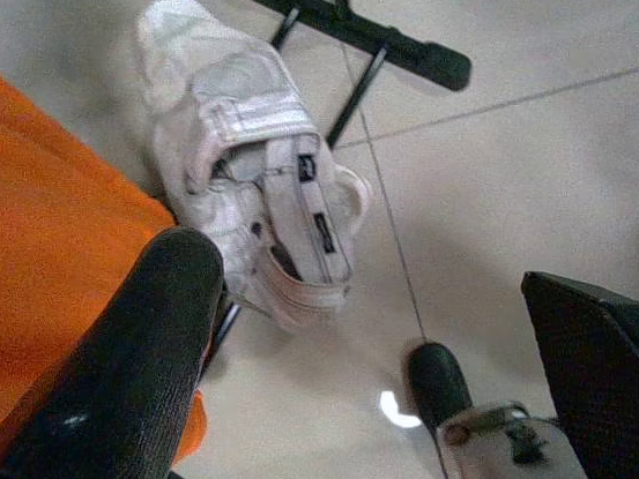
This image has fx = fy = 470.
How far does point (533,60) lie from the point of view of this shot (inches)? -> 25.0 inches.
For point (318,367) and point (173,399), whose distance to the camera is larger? -> Point (318,367).
how far is it point (533,60) to the white garment at (249,224)
Measure in inches. -> 17.7 inches.
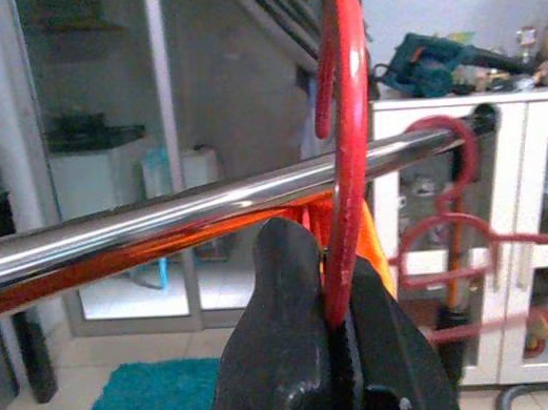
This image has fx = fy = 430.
How far does point (2,244) lie from the point of view of this shot (inches)? -> 4.8 inches.
For point (24,36) and point (539,143), whose distance to the camera is larger? -> Point (24,36).
how far is it point (319,202) to point (20,53)
Measure in inches. -> 55.2 inches.
